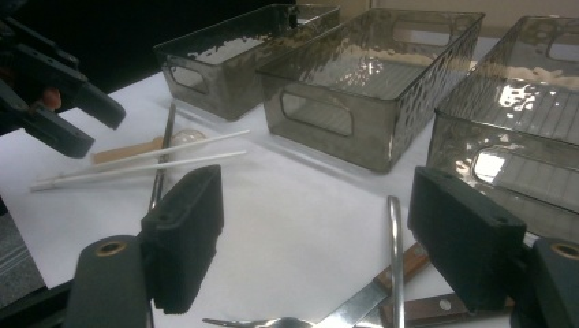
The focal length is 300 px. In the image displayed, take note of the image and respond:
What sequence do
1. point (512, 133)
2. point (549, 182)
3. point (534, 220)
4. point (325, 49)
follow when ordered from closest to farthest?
1. point (512, 133)
2. point (534, 220)
3. point (549, 182)
4. point (325, 49)

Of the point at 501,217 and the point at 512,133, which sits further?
the point at 512,133

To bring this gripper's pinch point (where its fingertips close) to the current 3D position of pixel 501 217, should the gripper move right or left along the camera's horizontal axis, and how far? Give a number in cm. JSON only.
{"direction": "right", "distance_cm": 3.9}

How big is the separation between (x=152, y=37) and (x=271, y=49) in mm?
385

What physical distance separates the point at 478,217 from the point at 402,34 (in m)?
0.44

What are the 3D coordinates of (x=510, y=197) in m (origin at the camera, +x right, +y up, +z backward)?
(0.152, -0.023, -0.202)

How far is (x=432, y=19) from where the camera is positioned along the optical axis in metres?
0.40

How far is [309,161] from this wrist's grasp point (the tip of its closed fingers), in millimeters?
191

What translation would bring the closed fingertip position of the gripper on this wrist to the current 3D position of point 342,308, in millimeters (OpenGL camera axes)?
(23, -81, -67)

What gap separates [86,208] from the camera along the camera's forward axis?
288 mm

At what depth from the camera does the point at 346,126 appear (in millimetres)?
322

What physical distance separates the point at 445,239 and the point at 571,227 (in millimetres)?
171

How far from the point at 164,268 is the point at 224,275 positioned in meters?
0.16

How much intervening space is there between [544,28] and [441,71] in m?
0.16

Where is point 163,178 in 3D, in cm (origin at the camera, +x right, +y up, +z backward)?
(-12.5, -1.4, -29.5)

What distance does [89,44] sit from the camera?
0.58 m

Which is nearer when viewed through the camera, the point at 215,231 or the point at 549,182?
the point at 215,231

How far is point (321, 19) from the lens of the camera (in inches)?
17.55

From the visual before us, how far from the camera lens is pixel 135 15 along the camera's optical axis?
1.951 ft

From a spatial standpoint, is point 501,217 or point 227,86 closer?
point 501,217

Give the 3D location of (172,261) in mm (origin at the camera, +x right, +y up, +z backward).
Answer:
(-25, -21, -64)

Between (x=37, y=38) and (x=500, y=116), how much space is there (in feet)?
1.48

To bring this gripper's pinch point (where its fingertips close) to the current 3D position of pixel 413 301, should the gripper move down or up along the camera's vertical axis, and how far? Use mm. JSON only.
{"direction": "down", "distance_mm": 75}

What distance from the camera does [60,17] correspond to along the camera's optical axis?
0.54m

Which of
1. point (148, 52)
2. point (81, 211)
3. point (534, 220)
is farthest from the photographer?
point (148, 52)

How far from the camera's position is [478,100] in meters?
0.30

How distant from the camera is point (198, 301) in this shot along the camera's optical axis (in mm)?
201
